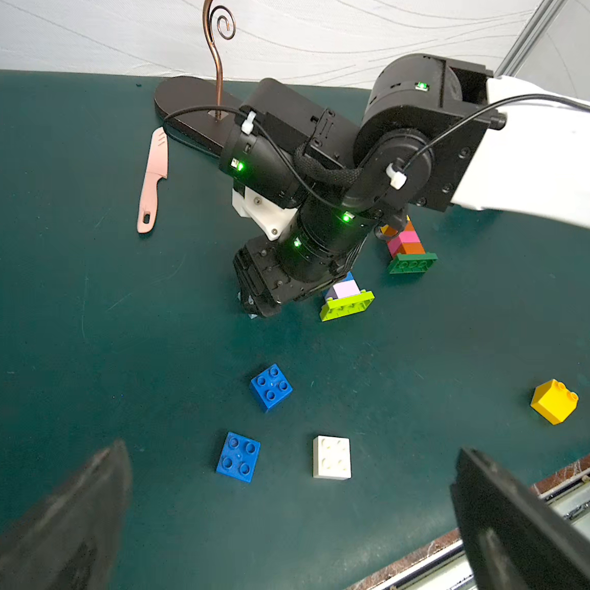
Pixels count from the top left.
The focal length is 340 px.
<question>If this photo were rotated 180 degrees, would the yellow brick @ (555, 402) end up left of centre?</question>
<answer>yes</answer>
<question>If this photo were flipped horizontally, left to right, would the yellow brick @ (555, 402) be on the right or left side of the blue brick @ (241, 449)?</question>
<answer>left</answer>
<question>Viewing the camera frame through a mirror by mistake, on which side of the gripper would the blue brick @ (241, 449) seem to be, right or left?</question>
<answer>right</answer>
